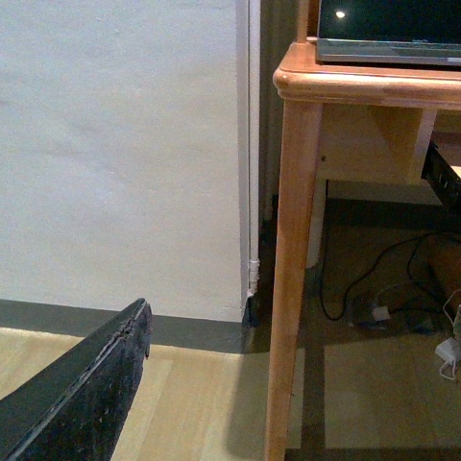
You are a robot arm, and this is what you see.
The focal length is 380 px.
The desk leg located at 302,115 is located 30.8 centimeters from the end effector's fingertips.
